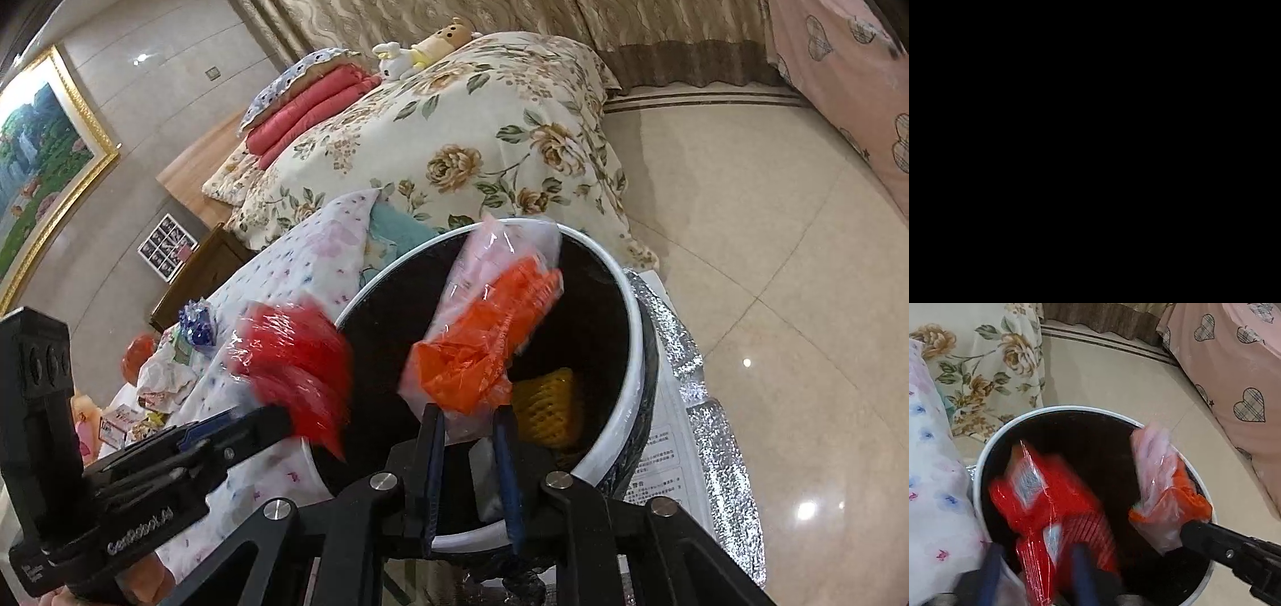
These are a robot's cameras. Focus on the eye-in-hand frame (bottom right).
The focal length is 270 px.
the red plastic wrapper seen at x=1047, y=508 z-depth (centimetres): 14.0
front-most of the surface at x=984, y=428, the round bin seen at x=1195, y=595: round bin seen at x=1195, y=595
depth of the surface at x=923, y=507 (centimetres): 12.1
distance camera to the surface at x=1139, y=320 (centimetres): 187.5
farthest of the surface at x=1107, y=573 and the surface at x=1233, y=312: surface at x=1233, y=312
